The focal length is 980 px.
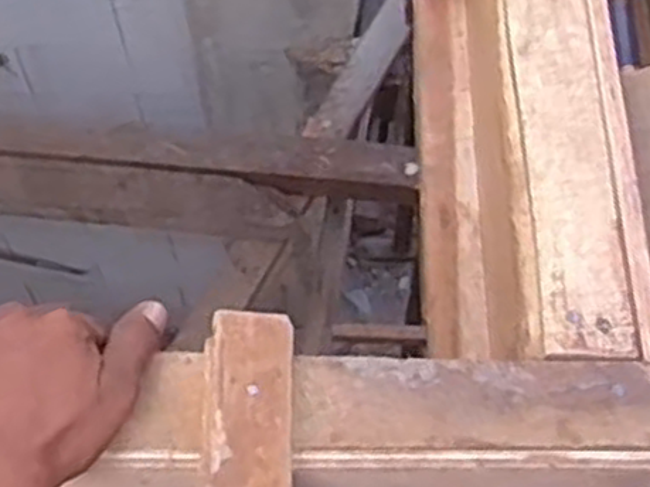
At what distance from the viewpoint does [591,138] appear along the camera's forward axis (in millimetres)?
589

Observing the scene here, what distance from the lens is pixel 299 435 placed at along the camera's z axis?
49.5cm

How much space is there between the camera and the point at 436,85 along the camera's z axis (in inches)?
41.45

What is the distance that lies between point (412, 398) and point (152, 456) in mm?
134

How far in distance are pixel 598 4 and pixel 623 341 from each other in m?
0.234

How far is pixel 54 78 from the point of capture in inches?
100.62

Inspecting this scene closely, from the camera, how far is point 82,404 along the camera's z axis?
1.481 feet

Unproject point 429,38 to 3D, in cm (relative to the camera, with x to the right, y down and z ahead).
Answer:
(11.4, -22.2, 107.7)

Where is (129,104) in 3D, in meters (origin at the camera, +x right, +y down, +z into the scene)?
(-0.516, -0.367, 2.600)

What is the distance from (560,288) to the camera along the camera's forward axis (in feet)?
1.769

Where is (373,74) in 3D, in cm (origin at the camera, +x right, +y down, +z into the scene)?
(11.2, -39.6, 231.8)

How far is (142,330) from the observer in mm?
501

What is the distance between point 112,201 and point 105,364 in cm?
167.0

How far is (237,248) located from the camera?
2094mm

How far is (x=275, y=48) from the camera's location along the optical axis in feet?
8.221
